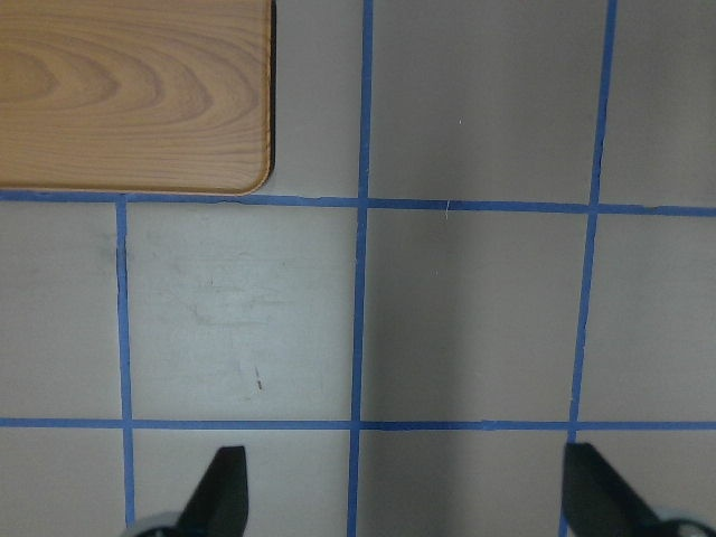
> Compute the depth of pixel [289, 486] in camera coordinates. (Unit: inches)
I'd say 22.2 in.
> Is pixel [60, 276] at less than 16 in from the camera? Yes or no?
no
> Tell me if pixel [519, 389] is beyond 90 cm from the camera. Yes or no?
no
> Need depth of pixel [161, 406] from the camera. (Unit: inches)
Depth: 21.5 in.
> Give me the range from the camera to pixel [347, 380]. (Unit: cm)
That's 55.1 cm.
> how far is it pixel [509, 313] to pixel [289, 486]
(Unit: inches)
Best guess: 11.9 in.
